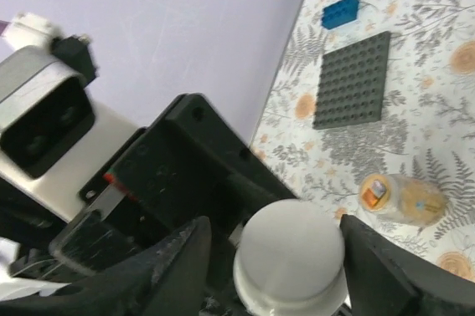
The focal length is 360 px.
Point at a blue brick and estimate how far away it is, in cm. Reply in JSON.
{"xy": [339, 11], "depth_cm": 57.4}
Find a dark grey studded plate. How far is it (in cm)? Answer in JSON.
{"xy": [353, 79], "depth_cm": 53.3}
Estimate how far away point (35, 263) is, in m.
0.28
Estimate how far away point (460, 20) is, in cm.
42.3
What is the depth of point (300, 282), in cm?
12.6
